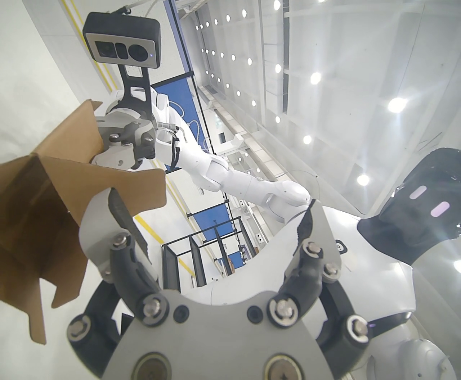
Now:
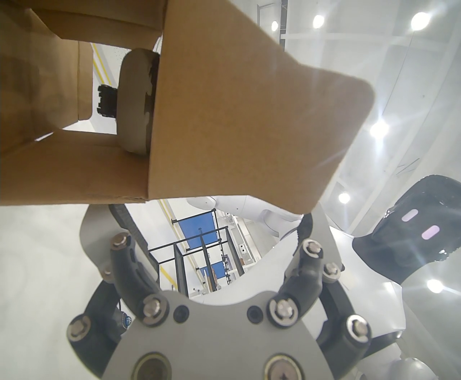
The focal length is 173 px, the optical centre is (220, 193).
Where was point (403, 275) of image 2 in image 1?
[414, 255]
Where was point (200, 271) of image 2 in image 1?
[218, 262]
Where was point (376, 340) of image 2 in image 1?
[384, 321]
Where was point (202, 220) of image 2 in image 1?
[216, 212]
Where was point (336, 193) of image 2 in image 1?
[355, 175]
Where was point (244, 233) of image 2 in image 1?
[260, 222]
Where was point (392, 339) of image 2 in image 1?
[400, 320]
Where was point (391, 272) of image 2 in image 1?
[400, 252]
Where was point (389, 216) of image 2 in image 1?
[396, 195]
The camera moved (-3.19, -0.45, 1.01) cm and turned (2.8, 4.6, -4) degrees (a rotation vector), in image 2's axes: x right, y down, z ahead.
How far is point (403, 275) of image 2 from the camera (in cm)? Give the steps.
Same point in image 1: (414, 255)
Lens distortion: too large to triangulate
Estimated depth ≈ 36.4 cm
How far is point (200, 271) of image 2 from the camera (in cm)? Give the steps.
Same point in image 1: (218, 262)
Lens distortion: small
With the camera's turn undone = (218, 262) rotated by (-2.8, -4.6, 4) degrees = (199, 272)
Parallax in x = 199 − 200 = -1 px, too small to triangulate
Estimated depth ≈ 437.1 cm
